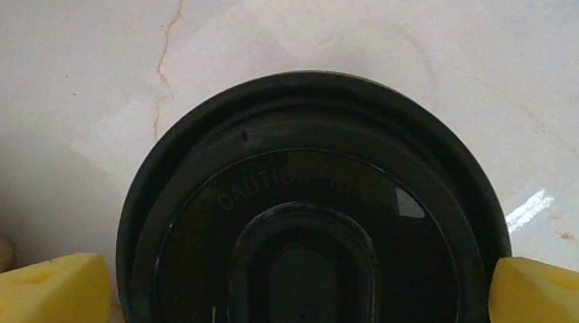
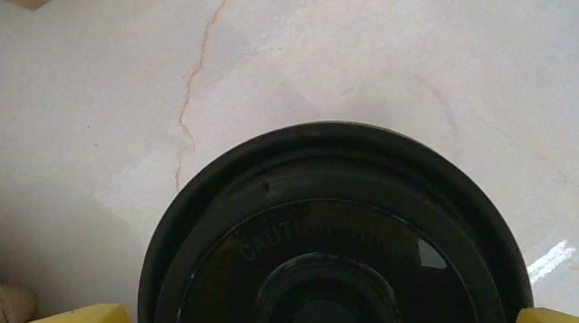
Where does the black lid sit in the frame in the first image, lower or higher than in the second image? Higher.
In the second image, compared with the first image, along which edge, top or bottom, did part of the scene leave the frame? Bottom.
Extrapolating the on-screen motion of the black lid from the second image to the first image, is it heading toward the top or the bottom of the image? The top.
